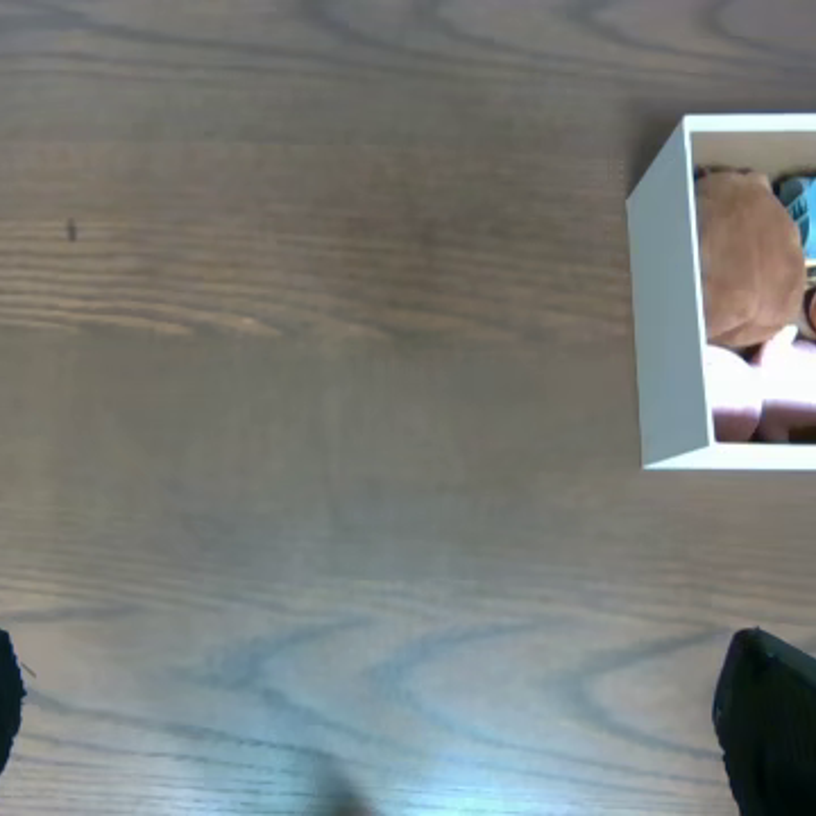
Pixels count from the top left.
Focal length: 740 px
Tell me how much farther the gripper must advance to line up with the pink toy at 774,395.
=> The pink toy at 774,395 is 32.0cm ahead.
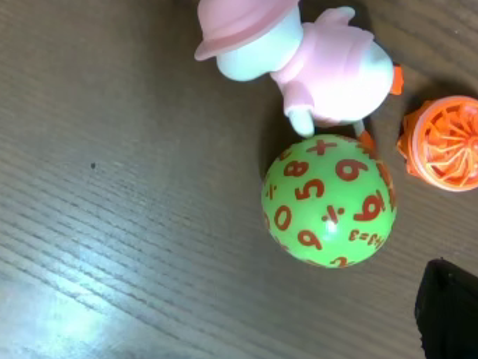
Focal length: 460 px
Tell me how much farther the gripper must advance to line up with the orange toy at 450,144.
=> The orange toy at 450,144 is 14.4cm ahead.
